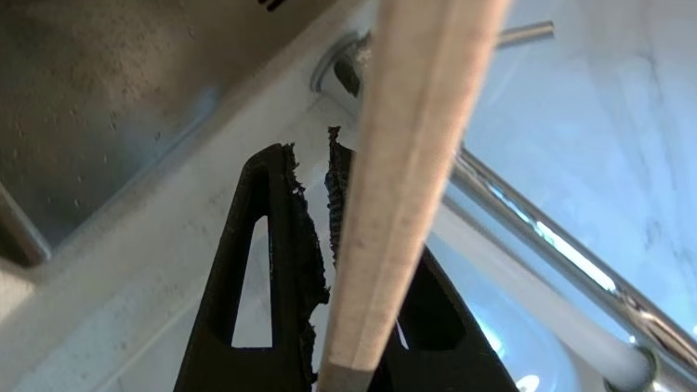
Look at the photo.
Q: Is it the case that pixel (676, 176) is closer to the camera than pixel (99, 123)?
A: No
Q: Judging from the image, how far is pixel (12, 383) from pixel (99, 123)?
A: 7.5 in
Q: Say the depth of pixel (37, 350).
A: 14.9 in
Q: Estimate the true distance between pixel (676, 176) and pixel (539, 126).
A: 4.3 in
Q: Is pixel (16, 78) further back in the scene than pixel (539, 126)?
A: No
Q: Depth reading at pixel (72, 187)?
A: 14.0 in
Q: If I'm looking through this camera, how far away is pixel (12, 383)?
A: 15.0 in
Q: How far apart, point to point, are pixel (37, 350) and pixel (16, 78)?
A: 7.3 in
